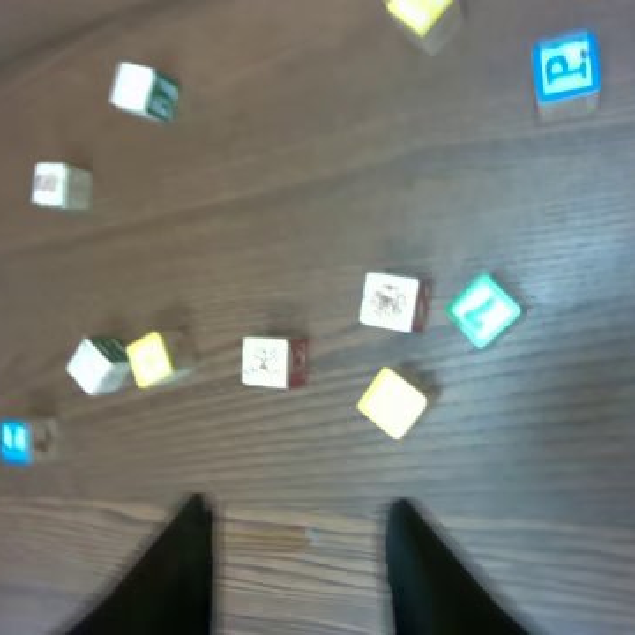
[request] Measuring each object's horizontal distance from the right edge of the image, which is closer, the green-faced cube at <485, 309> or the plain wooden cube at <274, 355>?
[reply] the green-faced cube
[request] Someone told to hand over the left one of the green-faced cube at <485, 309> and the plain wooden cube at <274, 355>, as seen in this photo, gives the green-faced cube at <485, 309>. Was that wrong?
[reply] yes
